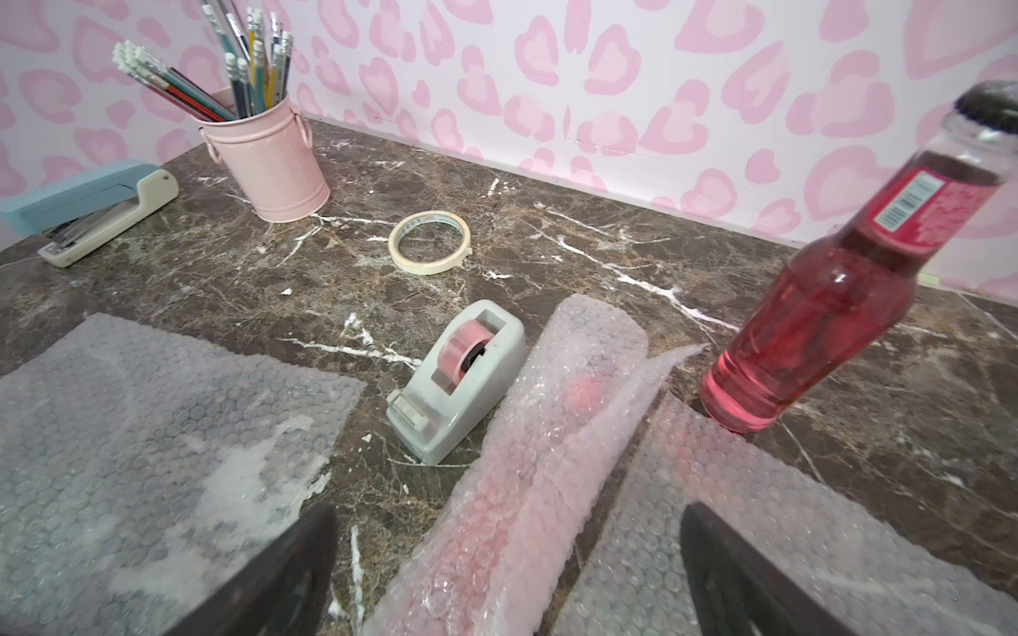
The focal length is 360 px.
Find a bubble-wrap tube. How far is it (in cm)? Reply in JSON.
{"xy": [475, 581], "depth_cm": 16.8}
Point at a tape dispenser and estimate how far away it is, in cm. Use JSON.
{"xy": [468, 372], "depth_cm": 26.1}
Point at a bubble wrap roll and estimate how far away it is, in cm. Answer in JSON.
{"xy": [885, 588], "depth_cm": 21.3}
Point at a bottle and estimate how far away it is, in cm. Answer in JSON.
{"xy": [843, 290], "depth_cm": 17.2}
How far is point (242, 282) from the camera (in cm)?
38.1
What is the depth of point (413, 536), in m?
0.238
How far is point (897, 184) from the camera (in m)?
0.146
